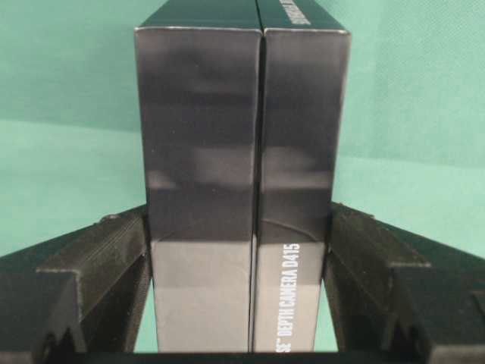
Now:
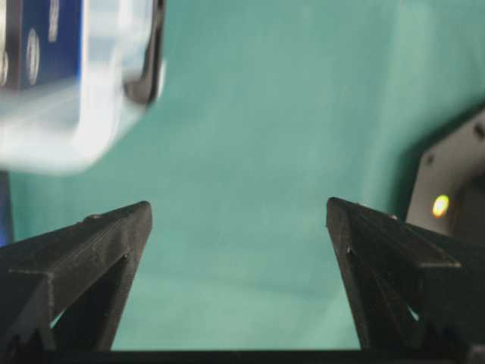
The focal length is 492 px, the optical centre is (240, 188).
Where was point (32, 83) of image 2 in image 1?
out of view
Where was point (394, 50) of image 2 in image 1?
out of view
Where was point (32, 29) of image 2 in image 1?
out of view
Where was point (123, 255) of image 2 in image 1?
on the gripper
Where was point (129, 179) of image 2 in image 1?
out of view
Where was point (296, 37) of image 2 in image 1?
out of view
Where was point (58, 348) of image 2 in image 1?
on the gripper
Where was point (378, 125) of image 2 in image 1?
out of view
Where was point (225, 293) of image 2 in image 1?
out of view
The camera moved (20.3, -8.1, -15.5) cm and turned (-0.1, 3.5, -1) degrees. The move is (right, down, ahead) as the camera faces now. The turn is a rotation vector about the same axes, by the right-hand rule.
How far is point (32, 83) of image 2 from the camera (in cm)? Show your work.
Same point in image 1: out of view, so can't triangulate
Depth by eye ≈ 26.7 cm
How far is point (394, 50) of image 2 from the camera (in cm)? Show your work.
Same point in image 1: out of view, so can't triangulate
Depth by eye ≈ 36.2 cm
